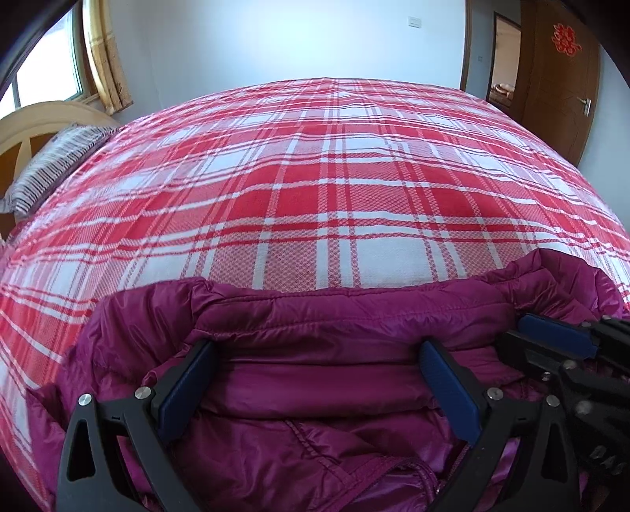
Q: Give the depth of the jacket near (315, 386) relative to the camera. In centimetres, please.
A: 9.1 cm
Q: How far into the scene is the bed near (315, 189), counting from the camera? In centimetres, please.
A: 18.1 cm
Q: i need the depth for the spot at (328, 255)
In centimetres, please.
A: 13.9 cm
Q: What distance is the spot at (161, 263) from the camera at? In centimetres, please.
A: 15.0 cm
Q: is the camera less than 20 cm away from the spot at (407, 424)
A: yes
